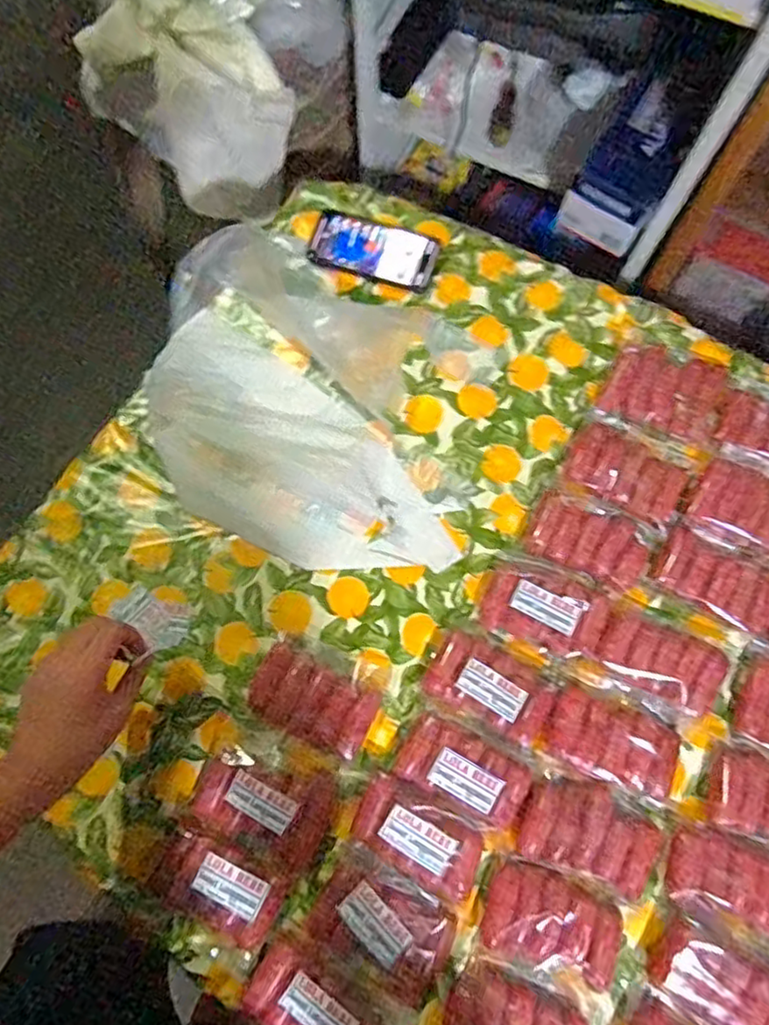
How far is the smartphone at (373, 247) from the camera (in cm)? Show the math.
Opposite edges: (312, 234), (435, 267)
True span parallel to the image plane ≈ 16.2 cm
Span in pixels = √((435 − 312)² + (267 − 234)²) = 127 px
Focal length ≈ 660 px
Distance from the camera = focal length × true span / span in pixels = 660 × 16.2 / 127 = 84.2 cm
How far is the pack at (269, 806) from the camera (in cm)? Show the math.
Opposite edges: (199, 775), (328, 832)
True span parallel to the image plane ≈ 14.3 cm
Span in pixels = √((328 − 199)² + (832 − 775)²) = 141 px
Distance from the camera = focal length × true span / span in pixels = 660 × 14.3 / 141 = 66.9 cm
